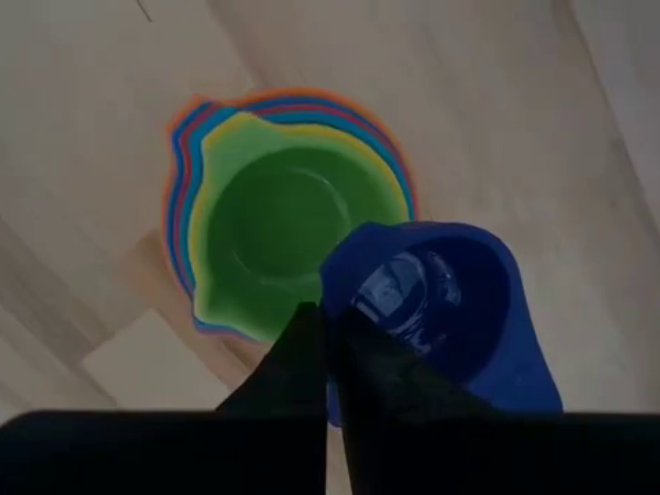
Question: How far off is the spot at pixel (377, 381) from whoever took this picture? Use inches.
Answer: The spot at pixel (377, 381) sits about 2.7in away.

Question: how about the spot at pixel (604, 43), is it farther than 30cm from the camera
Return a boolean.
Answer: false

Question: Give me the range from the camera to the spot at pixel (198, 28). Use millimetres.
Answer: The depth is 168mm.

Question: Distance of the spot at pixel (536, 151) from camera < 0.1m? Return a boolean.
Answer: false

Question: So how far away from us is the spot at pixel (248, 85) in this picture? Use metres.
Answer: The spot at pixel (248, 85) sits about 0.178m away.

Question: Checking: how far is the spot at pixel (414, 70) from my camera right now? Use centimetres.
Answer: Estimated at 19.6cm.

